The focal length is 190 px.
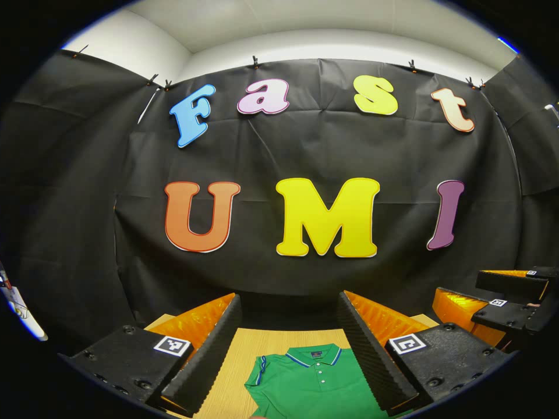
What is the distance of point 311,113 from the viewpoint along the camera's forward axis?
0.572m

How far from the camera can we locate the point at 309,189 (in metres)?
0.568

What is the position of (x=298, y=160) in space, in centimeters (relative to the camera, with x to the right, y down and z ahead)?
(5.9, -18.0, 57.7)

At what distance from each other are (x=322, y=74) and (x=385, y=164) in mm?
507

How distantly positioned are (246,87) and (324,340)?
3.727ft

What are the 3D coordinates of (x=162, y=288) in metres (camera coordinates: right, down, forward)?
(-0.487, 0.360, 0.590)

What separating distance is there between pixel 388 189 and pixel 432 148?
0.324 m

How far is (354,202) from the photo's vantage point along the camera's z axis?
545 mm

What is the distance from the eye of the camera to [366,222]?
54.0 cm

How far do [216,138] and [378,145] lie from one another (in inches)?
22.77

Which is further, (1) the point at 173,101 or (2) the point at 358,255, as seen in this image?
(1) the point at 173,101

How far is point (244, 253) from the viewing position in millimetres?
585

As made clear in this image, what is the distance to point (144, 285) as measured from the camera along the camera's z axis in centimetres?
58.6

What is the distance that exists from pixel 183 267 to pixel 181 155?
1.582 ft

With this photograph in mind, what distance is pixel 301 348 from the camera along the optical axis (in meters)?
0.424

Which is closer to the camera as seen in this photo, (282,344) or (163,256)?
(282,344)

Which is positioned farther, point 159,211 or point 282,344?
point 159,211

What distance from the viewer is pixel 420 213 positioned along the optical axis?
20.45 inches

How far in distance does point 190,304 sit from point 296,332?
1.394ft

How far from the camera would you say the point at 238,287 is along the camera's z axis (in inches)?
22.78

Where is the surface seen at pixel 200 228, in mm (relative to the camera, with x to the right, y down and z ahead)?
(-274, 73, 604)
